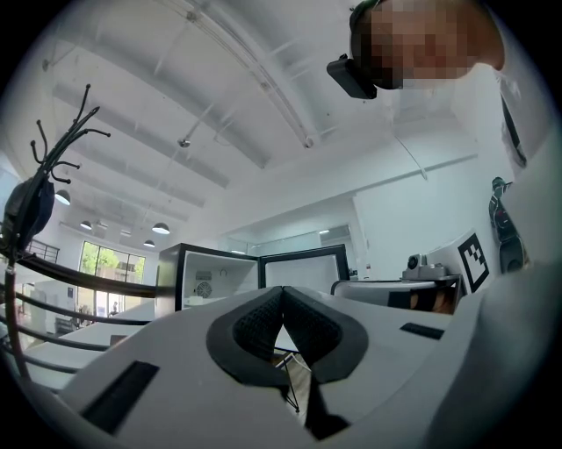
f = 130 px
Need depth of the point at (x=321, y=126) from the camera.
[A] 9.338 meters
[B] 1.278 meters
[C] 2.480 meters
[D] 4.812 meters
[C] 2.480 meters
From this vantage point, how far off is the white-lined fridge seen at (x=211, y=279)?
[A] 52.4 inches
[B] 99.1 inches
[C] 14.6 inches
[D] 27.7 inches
[D] 27.7 inches
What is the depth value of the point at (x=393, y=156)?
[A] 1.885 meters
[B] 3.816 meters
[A] 1.885 meters
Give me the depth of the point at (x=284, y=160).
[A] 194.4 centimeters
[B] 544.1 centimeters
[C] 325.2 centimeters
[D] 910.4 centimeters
[C] 325.2 centimeters
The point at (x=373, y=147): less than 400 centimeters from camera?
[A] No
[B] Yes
[B] Yes
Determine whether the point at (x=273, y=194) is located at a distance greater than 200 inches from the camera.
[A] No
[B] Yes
[A] No
